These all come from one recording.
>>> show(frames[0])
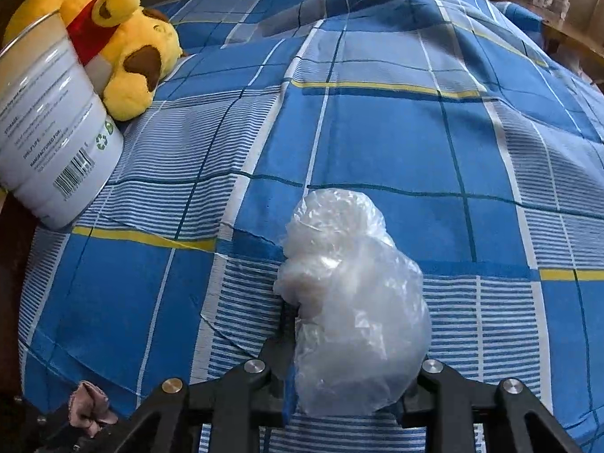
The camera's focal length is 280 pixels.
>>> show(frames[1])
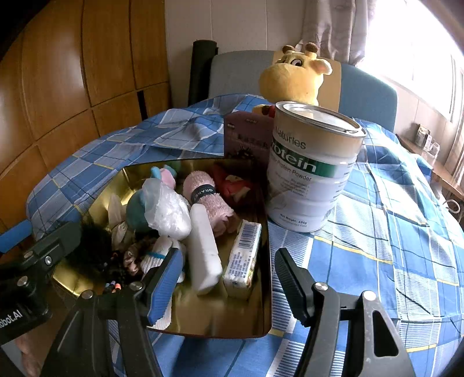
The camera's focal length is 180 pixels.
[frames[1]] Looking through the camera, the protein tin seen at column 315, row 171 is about 18 cm away.
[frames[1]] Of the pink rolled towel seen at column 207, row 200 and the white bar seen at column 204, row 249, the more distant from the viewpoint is the pink rolled towel.
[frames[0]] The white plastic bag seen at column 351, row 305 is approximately 4 cm in width.
